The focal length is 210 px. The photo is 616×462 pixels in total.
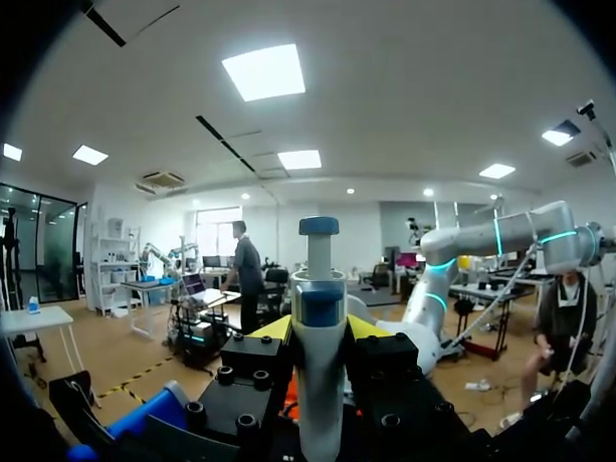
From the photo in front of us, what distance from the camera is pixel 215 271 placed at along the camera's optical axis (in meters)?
5.194

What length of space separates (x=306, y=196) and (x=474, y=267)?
401.8 cm

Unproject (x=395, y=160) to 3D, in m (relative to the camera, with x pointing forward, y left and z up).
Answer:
(3.098, -1.391, 1.150)

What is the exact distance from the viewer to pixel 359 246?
522.7 cm

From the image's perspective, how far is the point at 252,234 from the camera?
545.4 cm

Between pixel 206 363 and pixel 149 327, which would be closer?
pixel 206 363

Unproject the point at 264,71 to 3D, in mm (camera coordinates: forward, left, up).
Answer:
(1313, 355, 1255)

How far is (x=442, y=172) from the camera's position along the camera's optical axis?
3338mm

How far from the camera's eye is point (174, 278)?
2.335 metres

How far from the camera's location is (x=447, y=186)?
379.4cm

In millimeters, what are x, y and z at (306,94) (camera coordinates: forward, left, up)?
(1717, 23, 1284)

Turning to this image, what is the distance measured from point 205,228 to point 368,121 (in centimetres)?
521.9

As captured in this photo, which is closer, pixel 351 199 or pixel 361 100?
pixel 361 100

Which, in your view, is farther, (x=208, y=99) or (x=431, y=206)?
(x=431, y=206)

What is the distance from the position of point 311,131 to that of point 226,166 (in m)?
1.618

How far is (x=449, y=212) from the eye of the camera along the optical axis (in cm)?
519.1

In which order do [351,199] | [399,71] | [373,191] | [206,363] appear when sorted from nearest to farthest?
[399,71] → [206,363] → [373,191] → [351,199]

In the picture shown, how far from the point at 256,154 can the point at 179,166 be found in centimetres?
135.9

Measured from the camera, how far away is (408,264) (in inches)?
192.73

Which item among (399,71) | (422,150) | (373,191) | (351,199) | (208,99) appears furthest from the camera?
(351,199)

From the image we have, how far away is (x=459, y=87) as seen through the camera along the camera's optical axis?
124.8 cm

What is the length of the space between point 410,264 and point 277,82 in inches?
193.48

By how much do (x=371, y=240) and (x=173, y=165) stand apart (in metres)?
4.670
